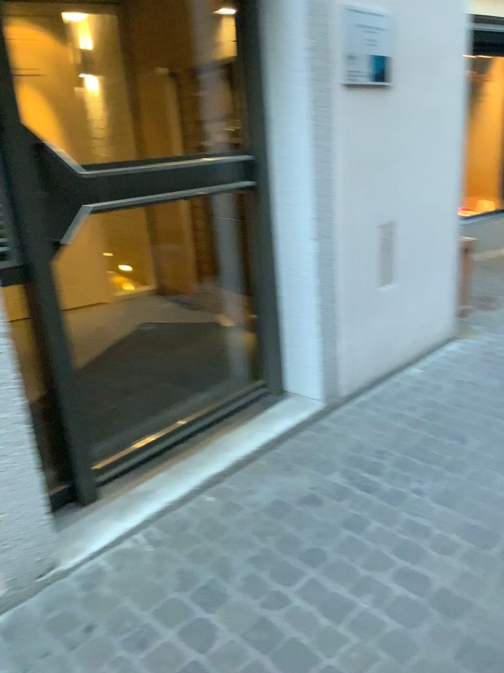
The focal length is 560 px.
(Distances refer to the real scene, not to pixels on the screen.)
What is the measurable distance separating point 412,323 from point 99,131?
3.01 meters

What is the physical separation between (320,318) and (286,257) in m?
0.31

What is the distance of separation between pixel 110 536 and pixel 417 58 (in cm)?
254

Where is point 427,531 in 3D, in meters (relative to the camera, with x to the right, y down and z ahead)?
(0.58, 0.66, 1.83)

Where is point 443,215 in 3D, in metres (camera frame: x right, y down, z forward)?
(1.11, -0.65, 3.22)

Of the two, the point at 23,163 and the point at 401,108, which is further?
the point at 401,108

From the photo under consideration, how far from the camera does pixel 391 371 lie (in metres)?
3.07

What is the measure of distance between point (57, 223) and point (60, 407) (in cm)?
60

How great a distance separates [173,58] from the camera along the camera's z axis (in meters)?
3.77

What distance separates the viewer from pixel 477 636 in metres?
1.46

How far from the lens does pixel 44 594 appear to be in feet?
5.32

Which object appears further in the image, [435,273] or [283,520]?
[435,273]

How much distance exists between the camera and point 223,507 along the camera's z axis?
1994 mm

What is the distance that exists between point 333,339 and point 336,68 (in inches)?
45.3

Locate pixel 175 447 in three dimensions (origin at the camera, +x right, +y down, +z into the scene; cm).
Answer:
(-31, 48, 229)

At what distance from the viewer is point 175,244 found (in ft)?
14.3

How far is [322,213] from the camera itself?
238cm

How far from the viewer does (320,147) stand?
90.6 inches

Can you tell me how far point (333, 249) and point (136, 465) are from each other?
1.23 meters

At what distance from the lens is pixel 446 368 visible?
3.10 metres

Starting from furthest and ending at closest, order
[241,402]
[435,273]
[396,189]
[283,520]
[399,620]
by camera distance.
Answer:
[435,273] → [396,189] → [241,402] → [283,520] → [399,620]

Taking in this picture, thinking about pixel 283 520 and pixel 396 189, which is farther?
pixel 396 189

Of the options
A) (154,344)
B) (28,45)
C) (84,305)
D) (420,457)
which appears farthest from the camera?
(84,305)
